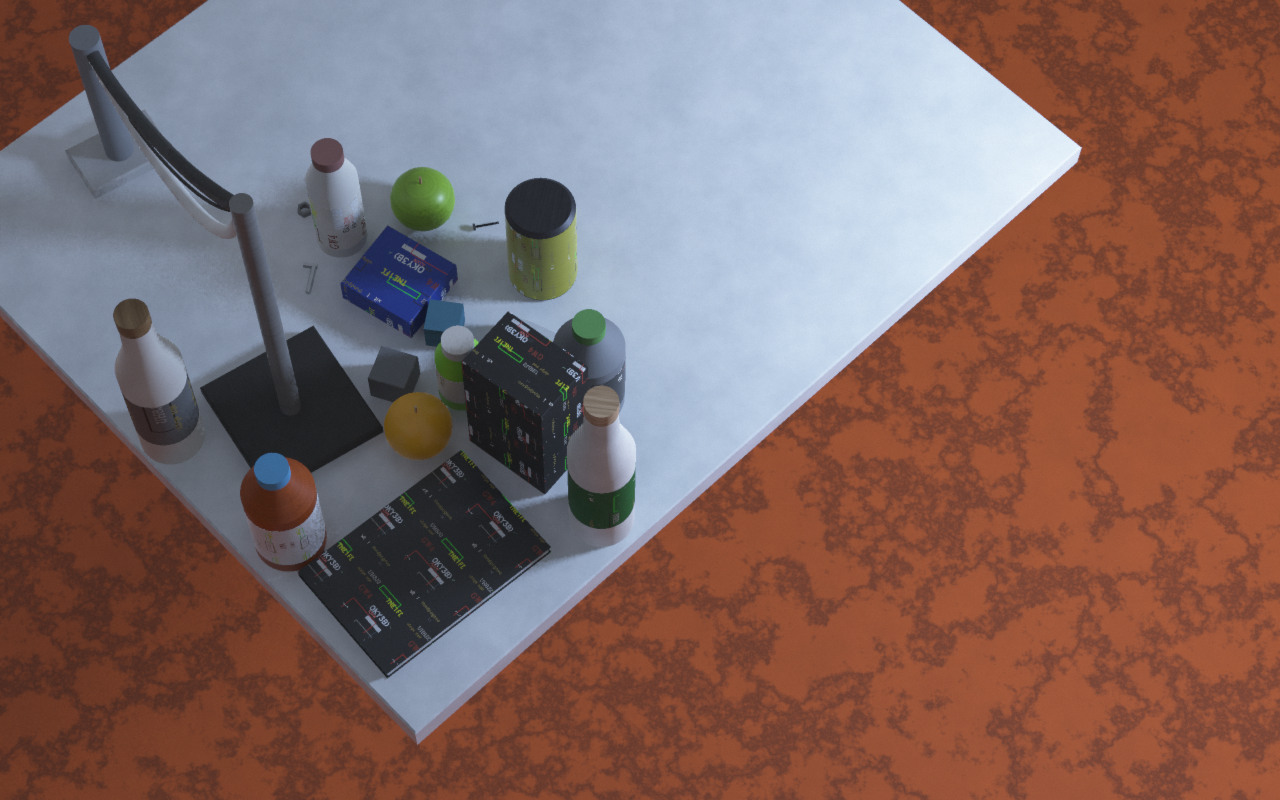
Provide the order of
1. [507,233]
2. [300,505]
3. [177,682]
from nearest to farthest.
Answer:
1. [300,505]
2. [507,233]
3. [177,682]

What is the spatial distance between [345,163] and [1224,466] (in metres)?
1.329

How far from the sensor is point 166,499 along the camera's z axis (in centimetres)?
308.7

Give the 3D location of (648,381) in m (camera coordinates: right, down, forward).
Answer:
(0.008, -0.017, 2.352)

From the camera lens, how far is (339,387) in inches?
91.67

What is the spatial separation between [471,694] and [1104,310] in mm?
1304

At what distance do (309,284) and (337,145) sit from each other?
0.162 meters

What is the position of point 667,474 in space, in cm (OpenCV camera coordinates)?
(2.5, 6.9, 230.8)

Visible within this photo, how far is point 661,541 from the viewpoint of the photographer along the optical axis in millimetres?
3070

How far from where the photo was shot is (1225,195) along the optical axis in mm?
3310

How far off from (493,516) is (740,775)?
0.781 m

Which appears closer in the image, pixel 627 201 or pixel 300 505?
pixel 300 505

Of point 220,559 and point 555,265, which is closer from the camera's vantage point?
point 555,265

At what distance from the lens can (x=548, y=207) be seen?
2.296 m

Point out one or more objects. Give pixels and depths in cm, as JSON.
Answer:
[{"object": "box", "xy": [524, 400], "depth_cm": 216.5}]

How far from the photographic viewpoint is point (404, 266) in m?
2.372

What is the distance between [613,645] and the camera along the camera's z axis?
3.006 metres

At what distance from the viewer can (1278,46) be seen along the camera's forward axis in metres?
3.421
